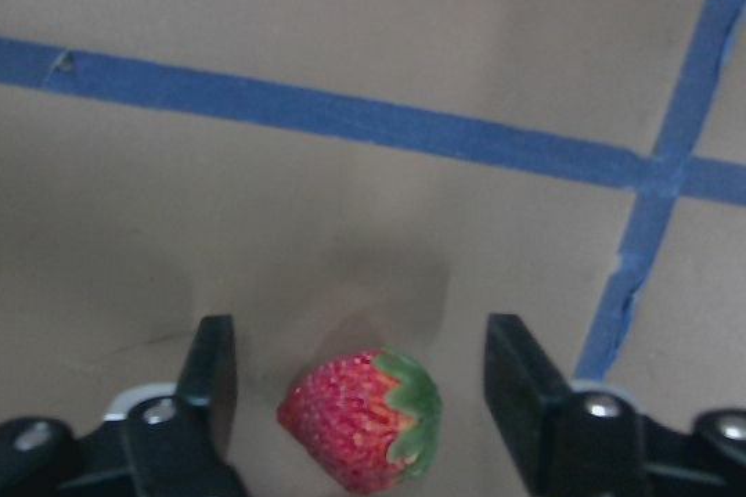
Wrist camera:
Query: How wide is the strawberry at pixel (363, 413) from the gripper's point of view?
Result: Around 3.1cm across.
Query: Guess how far the strawberry at pixel (363, 413) is from the lens.
Result: That's 13.7cm.
